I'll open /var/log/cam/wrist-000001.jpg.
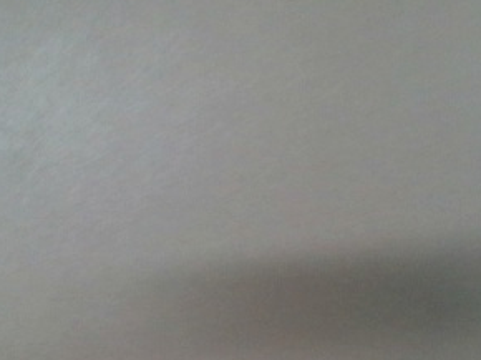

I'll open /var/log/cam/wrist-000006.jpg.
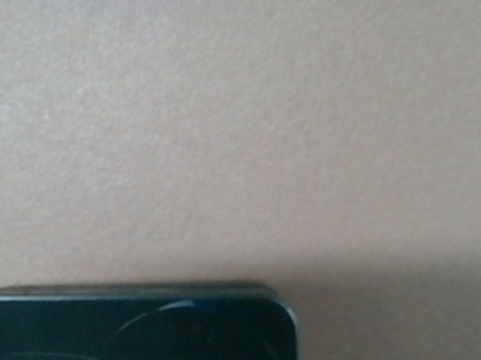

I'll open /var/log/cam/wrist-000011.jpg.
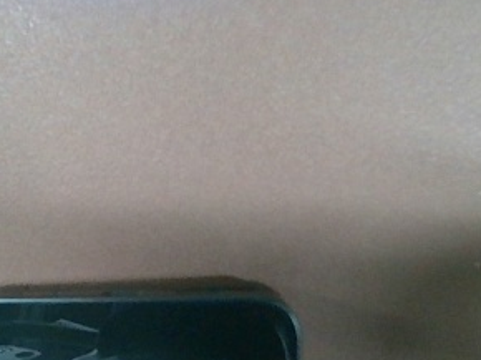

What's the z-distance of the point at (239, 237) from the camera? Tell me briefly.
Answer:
Roughly 5.8 inches from the viewpoint.
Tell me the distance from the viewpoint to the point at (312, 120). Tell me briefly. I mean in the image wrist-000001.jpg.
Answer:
8.6 inches from the camera.
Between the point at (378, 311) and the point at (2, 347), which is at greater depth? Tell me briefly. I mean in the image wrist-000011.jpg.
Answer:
The point at (378, 311), by depth.
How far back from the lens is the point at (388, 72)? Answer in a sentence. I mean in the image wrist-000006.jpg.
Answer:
It's 5.9 inches away.
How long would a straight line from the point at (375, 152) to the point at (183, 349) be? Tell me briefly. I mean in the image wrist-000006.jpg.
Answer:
roughly 2.4 inches
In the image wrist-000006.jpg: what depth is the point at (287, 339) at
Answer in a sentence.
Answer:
The point at (287, 339) sits about 5.1 inches away.
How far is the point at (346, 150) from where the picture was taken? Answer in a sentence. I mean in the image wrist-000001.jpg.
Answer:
The depth is 8.6 inches.
